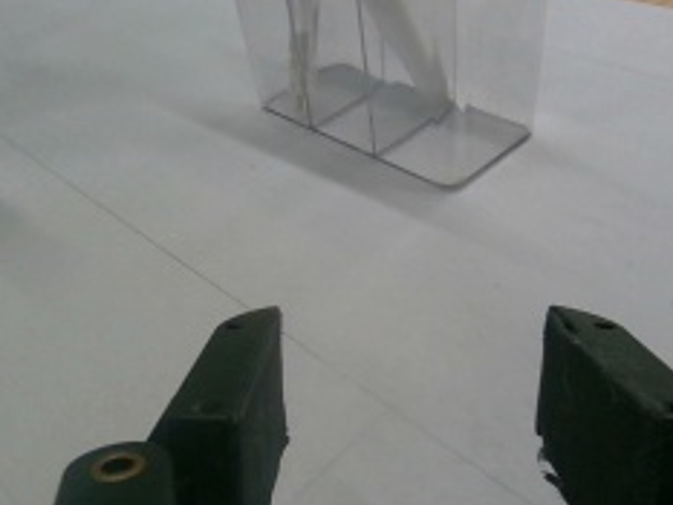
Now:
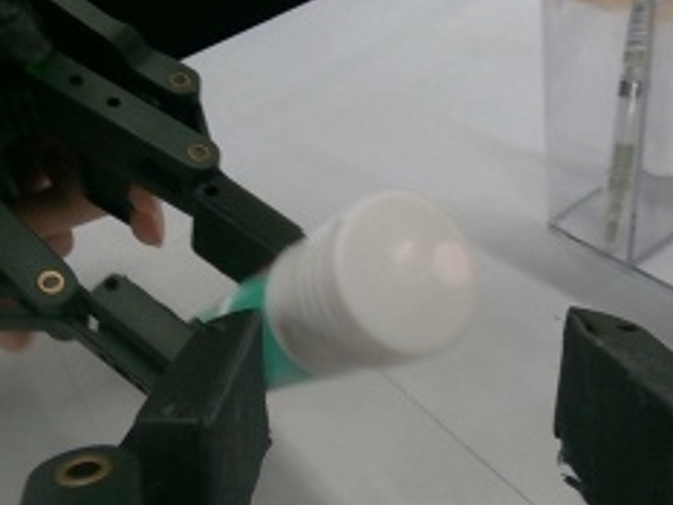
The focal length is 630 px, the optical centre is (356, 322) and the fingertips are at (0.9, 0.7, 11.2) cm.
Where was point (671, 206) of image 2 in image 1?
[343, 88]
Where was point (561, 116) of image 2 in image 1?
[254, 16]
